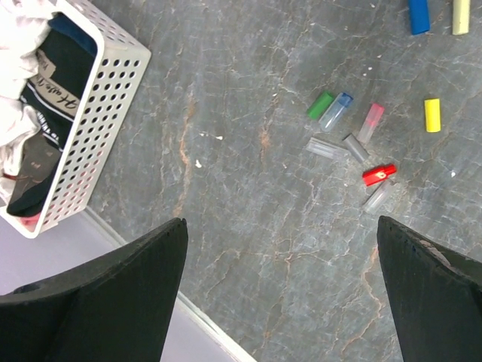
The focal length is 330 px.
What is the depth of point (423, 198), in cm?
33.6
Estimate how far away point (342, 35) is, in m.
0.316
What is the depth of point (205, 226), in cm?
43.1
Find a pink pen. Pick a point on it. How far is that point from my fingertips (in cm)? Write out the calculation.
Where the fingertips would meet: pixel (280, 222), depth ≈ 14.9 cm
Pink pen: pixel (376, 111), depth ≈ 31.5 cm
Forward = object depth - fingertip depth = 31.5 - 14.9 = 16.6 cm
Right of the fingertips ≈ 9.1 cm
Down from the fingertips ≈ -8.7 cm
Distance = sqrt(forward^2 + right^2 + down^2) = sqrt(16.6^2 + 9.1^2 + (-8.7)^2) = 20.8 cm
